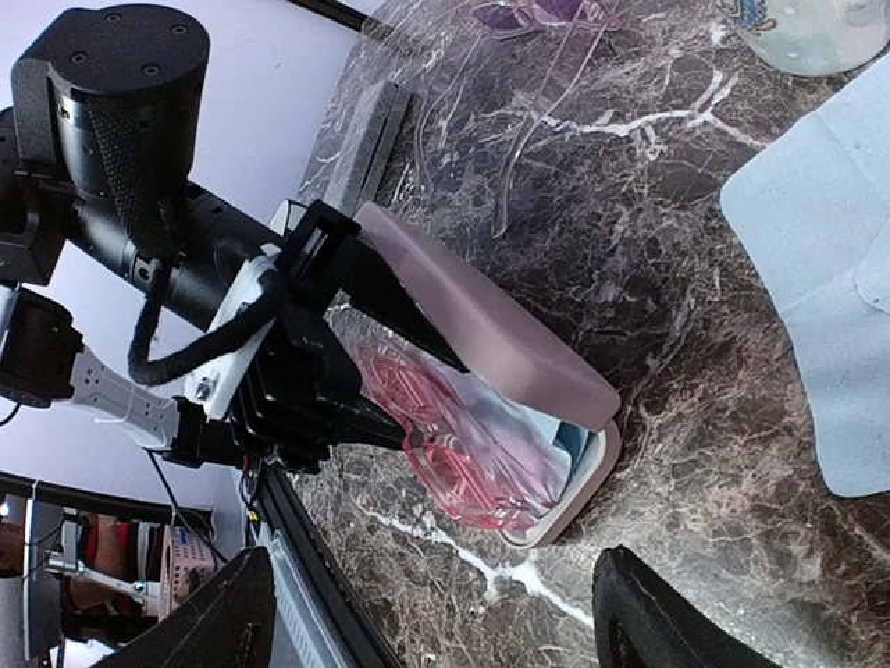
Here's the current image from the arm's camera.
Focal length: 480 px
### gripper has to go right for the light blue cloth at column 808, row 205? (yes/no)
yes

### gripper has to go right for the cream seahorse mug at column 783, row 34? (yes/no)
yes

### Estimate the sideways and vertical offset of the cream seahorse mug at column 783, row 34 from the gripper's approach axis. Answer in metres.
right 0.121; up 0.133

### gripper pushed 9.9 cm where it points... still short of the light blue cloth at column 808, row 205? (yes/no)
no

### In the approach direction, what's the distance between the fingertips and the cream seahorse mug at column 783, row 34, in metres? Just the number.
0.083

